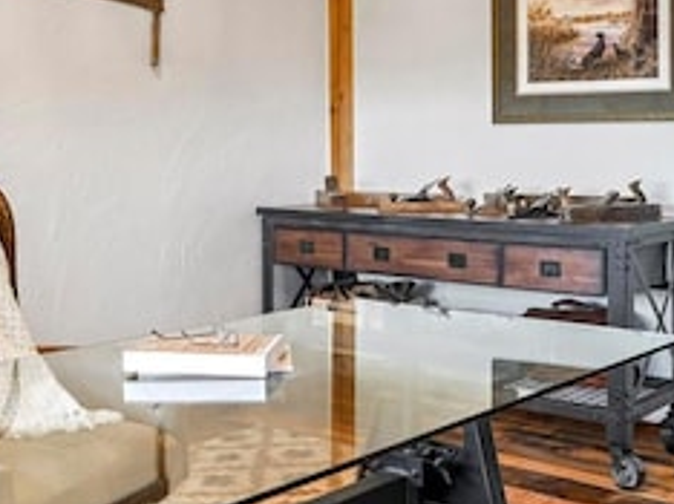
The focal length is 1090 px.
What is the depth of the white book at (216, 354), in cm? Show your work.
Edge pixels: (121, 357), (289, 356)
Physical size ≈ 32.9 cm
Size in pixels = √((289 - 121)² + (357 - 356)²) = 168 px
Distance = focal length × physical size / size in pixels = 1090 × 32.9 / 168 = 213.5 cm
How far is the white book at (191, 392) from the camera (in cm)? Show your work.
Edge pixels: (121, 390), (277, 390)
Physical size ≈ 28.3 cm
Size in pixels = 277 - 121 = 156 px
Distance = focal length × physical size / size in pixels = 1090 × 28.3 / 156 = 197.7 cm
